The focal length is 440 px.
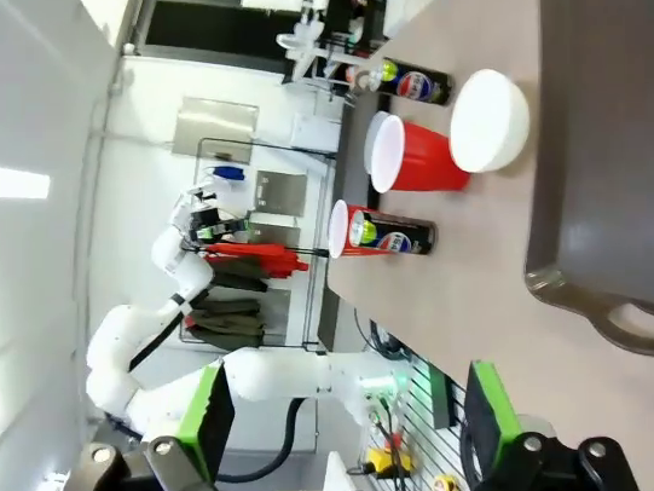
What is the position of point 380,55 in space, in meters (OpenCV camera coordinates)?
(0.121, -0.437, 0.938)

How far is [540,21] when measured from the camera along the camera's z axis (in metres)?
0.361

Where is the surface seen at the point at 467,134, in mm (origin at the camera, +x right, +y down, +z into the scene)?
(158, -125, 467)

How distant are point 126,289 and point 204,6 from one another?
2854 millimetres

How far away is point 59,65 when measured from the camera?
96.20 inches

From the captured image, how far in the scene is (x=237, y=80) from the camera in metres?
3.946

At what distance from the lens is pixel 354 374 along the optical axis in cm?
99.0

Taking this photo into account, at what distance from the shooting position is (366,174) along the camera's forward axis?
0.947 meters

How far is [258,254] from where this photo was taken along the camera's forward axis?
4.175 meters

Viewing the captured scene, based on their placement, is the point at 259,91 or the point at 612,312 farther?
the point at 259,91

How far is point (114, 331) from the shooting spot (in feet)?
2.988

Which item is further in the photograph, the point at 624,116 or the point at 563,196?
the point at 563,196

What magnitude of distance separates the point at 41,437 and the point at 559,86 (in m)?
3.490

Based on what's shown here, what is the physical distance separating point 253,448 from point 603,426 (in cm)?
427.8

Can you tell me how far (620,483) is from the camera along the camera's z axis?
68 millimetres

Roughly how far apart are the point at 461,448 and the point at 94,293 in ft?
12.507

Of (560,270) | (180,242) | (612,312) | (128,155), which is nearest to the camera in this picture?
(612,312)
